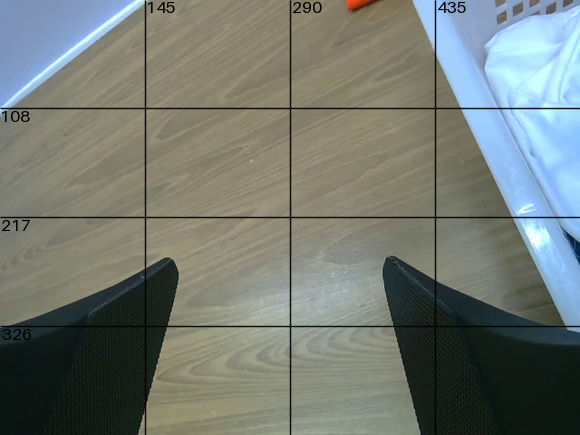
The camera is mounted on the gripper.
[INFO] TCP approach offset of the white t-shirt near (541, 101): 95 mm
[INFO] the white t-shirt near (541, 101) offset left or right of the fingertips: right 146 mm
